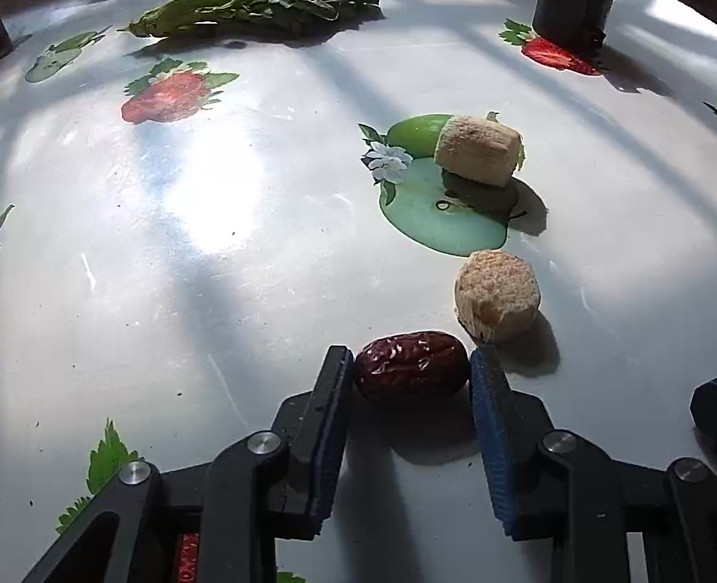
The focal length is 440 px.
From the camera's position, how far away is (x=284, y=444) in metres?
0.080

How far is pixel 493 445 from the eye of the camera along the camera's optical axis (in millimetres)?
84

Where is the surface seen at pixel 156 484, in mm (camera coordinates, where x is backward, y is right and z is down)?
(-72, -39, 37)

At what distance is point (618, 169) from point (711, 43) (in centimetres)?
24.1

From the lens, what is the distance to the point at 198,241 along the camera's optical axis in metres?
0.163

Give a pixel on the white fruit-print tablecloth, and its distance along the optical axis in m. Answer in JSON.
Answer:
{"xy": [164, 205], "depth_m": 0.174}

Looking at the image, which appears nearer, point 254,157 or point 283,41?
point 254,157

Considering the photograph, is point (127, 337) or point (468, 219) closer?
point (127, 337)

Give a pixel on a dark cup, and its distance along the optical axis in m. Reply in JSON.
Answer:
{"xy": [572, 8], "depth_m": 0.237}

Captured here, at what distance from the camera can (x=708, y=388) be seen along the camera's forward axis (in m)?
0.104

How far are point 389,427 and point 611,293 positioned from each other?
96 millimetres

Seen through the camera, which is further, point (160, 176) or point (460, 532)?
point (160, 176)

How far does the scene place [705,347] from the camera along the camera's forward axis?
129 millimetres

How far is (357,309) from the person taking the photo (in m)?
0.146

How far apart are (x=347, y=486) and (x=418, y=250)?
86 mm

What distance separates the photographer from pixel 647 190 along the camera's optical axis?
176 millimetres

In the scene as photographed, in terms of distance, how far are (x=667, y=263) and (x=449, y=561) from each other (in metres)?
0.144

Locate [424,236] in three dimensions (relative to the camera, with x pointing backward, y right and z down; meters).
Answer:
(-0.162, 0.025, -0.020)

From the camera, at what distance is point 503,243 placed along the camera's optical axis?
0.160 metres
